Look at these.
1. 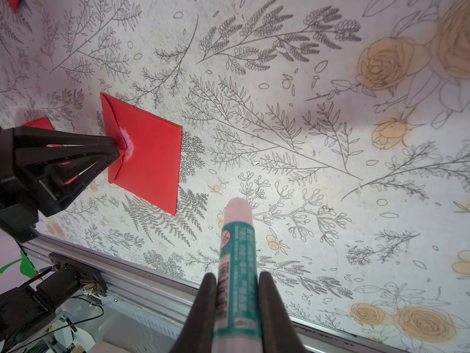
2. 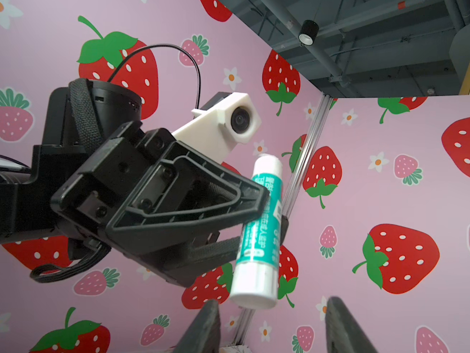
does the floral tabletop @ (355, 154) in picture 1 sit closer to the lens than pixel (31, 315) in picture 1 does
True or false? true
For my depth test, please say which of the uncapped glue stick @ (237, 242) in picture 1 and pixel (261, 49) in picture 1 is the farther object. pixel (261, 49) in picture 1
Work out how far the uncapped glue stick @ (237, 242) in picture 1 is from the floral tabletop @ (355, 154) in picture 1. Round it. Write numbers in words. ten centimetres
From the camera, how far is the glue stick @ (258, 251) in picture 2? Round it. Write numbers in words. eleven centimetres
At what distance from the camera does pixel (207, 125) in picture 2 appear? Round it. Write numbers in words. twenty centimetres
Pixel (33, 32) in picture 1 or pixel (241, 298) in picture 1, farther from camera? pixel (33, 32) in picture 1
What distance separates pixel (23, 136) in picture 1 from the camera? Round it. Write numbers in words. seventeen centimetres
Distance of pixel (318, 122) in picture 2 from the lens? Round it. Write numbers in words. eighty-six centimetres
